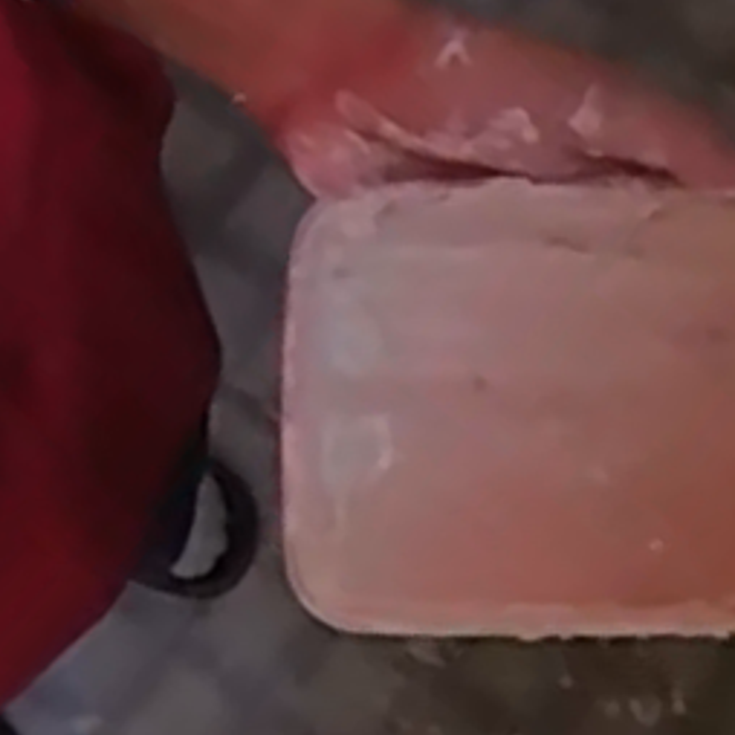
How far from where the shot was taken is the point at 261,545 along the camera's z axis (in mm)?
1534

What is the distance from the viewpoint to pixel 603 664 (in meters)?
1.530

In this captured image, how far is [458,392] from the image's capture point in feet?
1.636

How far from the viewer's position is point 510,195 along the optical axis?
474 millimetres

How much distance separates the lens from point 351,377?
49.1 centimetres

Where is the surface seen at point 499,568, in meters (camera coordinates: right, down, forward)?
(0.034, 0.053, 0.476)

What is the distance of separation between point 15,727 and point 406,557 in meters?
1.087

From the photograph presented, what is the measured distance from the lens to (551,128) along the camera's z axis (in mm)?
455

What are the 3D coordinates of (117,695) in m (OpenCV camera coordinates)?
(-0.206, 0.270, 1.496)

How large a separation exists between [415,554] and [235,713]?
1066mm

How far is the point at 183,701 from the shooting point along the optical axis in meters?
1.502

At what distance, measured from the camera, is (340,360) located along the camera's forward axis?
1.606ft

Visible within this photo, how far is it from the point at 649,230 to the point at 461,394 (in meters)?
0.069

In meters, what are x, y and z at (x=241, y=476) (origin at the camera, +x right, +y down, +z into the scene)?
(-0.106, 0.091, 1.524)

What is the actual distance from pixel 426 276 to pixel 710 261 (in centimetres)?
8.1

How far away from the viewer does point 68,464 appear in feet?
1.780

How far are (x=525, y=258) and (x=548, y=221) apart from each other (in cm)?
2.1
